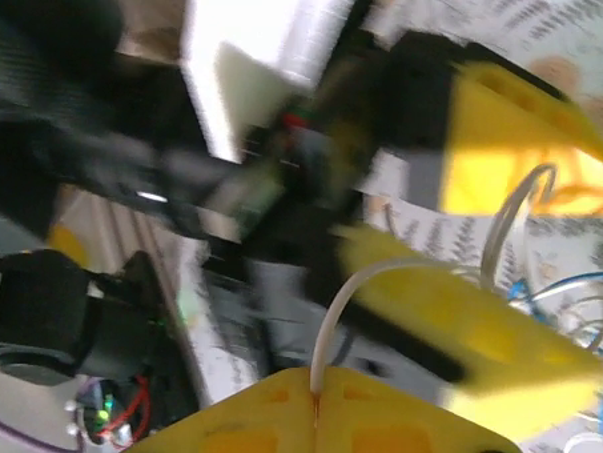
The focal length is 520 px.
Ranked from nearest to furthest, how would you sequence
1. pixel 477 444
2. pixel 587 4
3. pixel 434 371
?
pixel 477 444 → pixel 434 371 → pixel 587 4

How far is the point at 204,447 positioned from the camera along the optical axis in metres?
0.069

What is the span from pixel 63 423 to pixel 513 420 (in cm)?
51.8

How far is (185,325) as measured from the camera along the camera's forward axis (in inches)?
17.80

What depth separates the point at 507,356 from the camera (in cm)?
10.5

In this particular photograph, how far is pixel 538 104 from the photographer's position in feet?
0.537

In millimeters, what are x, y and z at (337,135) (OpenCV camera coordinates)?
(10, -25, 143)

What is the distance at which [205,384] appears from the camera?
0.413 metres

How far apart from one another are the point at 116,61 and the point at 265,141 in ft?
0.182

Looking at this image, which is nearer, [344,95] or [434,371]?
[434,371]

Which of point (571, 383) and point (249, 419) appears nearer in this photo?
point (249, 419)

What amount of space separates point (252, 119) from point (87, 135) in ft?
0.194

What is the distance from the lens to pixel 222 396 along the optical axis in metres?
0.397

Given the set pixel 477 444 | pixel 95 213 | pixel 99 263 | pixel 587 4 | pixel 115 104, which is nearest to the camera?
pixel 477 444

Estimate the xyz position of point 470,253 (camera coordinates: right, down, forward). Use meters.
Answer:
(0.099, 0.016, 0.305)

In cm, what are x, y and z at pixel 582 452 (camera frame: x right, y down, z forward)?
(12.8, 10.3, 23.9)

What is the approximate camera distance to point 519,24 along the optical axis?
1.095 ft

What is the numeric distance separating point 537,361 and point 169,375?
368 millimetres

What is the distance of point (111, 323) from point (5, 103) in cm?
30.3

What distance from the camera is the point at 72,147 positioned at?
0.559 ft

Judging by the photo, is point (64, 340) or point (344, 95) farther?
point (64, 340)

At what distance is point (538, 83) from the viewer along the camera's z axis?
0.169 metres

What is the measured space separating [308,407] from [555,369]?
0.059 meters
